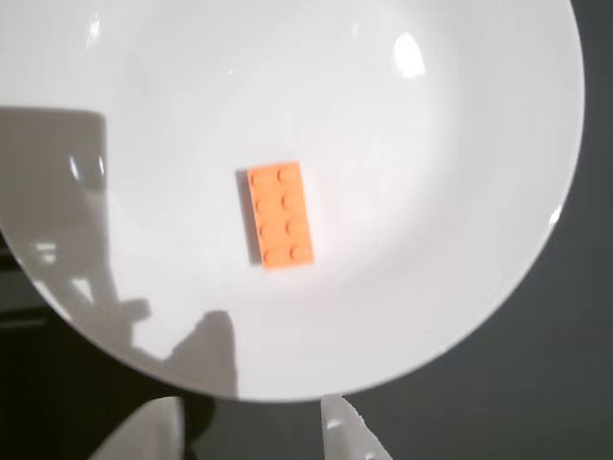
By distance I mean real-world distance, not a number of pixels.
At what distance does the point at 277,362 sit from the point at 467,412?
0.250 feet

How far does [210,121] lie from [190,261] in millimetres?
49

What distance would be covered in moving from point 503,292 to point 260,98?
101 mm

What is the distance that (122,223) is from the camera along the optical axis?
0.138 m

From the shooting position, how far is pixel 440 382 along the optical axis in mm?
159

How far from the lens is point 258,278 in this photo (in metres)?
0.148

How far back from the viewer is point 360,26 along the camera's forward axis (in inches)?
6.11

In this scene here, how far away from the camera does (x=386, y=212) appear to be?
15.4cm

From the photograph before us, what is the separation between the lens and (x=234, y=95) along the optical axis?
151 mm

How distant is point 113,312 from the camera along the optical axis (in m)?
0.128

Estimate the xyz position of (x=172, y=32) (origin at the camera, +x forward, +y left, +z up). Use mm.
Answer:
(145, 45, 66)

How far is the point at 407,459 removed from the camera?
0.157 meters

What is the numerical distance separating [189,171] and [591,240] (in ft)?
0.478

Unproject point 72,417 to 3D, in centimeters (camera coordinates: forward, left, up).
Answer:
(14.5, 8.5, -6.8)

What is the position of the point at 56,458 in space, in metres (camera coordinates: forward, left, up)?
(0.144, 0.091, -0.083)

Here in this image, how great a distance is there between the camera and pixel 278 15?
0.498 ft

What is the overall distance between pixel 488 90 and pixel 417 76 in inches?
0.93

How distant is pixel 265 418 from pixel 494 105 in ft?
0.440
